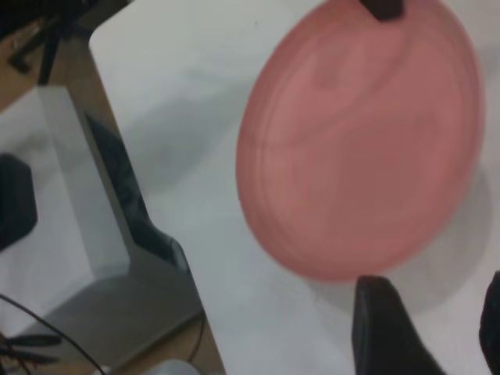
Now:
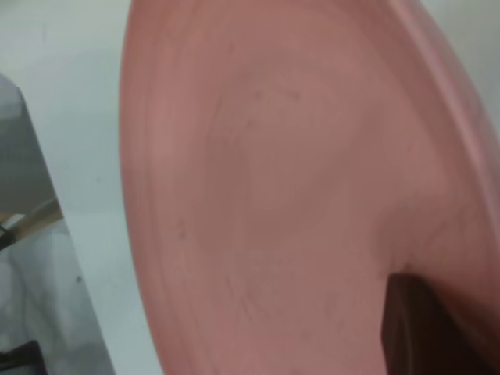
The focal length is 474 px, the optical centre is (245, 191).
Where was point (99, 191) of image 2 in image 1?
[241, 315]
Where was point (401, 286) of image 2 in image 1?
on the gripper
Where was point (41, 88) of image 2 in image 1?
[195, 242]
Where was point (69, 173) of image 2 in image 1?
[217, 303]
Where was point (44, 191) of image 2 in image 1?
[134, 345]
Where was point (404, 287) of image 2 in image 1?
on the gripper
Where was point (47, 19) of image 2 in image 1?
[199, 195]
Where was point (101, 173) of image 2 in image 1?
[242, 301]
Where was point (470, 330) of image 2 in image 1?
on the gripper
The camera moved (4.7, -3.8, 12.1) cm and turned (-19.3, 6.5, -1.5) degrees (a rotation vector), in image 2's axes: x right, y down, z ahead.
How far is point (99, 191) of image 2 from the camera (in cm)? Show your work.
In image 1: (241, 315)
Lens distortion: small
Corrected for the turn = (241, 315) rotated by (19.3, -6.5, 1.5) degrees = (186, 152)
Disparity in x = 186 - 99 = 87 px
Pixels from centre = 186 - 245 = -59 px
Depth = (focal length * move right - pixels from centre * move ahead) / disparity = (474 * 4.7 - (-59) * 12.1) / 87 = (2227.8 - (-713.9)) / 87 = 2941.7 / 87 = 33.8 cm
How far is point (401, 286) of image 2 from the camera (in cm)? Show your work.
In image 1: it moves with the camera, so can't triangulate
Depth by eye ≈ 11.6 cm
